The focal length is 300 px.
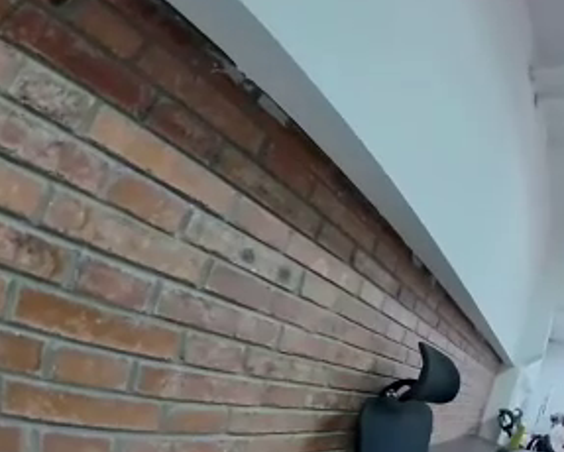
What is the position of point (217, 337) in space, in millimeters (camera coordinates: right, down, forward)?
(-117, 179, 503)

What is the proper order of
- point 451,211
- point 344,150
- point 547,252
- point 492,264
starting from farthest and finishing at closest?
point 547,252 > point 492,264 > point 451,211 > point 344,150

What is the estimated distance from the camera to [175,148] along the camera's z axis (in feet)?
1.581

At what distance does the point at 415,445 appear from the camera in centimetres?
68.5

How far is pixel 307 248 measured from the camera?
0.627 m

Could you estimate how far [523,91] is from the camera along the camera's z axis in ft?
4.057

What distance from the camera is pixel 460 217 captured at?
0.780 metres

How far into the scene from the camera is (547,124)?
1.707 metres

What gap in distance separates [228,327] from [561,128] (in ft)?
8.377

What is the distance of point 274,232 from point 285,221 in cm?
3.4

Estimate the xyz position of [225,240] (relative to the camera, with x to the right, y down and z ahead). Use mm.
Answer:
(-93, 22, 524)

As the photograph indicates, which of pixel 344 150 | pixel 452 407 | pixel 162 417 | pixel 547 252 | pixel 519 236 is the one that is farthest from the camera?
pixel 547 252

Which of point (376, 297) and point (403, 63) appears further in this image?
point (376, 297)

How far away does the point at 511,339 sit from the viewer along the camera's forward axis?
1505mm

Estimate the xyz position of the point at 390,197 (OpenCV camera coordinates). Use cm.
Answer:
(22.0, -6.8, 61.8)

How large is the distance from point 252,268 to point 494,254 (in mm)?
1027

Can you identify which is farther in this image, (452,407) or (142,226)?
(452,407)

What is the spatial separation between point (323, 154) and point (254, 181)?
173mm

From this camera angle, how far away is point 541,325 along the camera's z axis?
187.5 centimetres

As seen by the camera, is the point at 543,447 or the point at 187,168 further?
the point at 543,447

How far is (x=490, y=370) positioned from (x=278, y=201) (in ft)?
7.158

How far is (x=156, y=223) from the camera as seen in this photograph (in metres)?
0.462

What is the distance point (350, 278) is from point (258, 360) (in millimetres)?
298
